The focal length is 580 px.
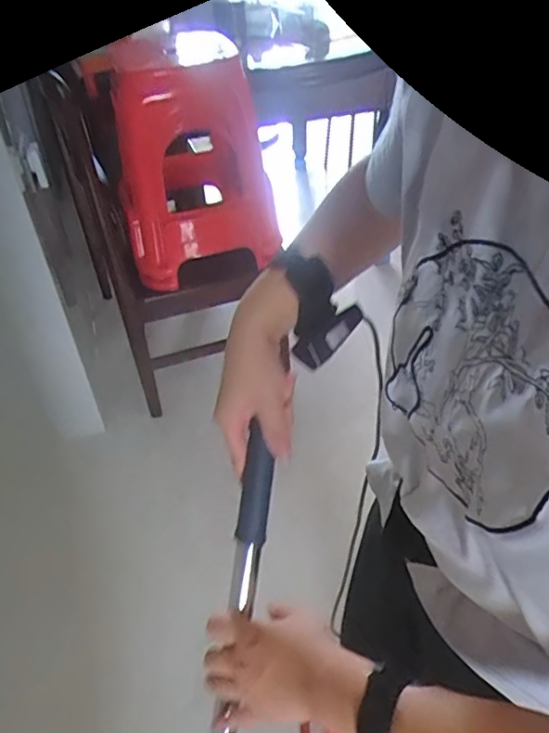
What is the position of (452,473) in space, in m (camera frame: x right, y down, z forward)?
(0.094, 0.057, 0.306)

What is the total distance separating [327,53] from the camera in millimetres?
2069

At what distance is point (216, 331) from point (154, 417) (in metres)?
0.742

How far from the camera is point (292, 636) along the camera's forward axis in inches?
17.67

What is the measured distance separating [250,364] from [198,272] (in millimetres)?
1146

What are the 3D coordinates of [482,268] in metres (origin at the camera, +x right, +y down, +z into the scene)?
(0.096, -0.045, 0.265)

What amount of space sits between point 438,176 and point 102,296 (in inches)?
99.07

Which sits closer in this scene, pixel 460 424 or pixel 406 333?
pixel 460 424

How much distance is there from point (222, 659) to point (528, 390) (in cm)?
35.7

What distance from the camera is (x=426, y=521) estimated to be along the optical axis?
346mm

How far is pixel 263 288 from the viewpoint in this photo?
0.462 metres

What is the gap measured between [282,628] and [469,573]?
7.55 inches

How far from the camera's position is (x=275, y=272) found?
46.6cm

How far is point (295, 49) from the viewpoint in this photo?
6.883 ft

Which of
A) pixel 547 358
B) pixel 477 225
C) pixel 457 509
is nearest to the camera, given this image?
pixel 547 358

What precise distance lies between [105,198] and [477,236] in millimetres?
1433

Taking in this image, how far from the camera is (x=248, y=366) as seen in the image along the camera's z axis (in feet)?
1.507

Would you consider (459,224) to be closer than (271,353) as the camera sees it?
Yes

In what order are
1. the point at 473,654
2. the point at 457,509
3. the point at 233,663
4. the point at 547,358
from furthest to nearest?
the point at 233,663, the point at 473,654, the point at 457,509, the point at 547,358

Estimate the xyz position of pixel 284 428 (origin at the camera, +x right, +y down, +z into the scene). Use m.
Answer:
(0.008, 0.051, 0.479)

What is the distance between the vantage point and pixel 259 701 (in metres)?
0.439

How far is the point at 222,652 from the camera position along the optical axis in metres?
0.476
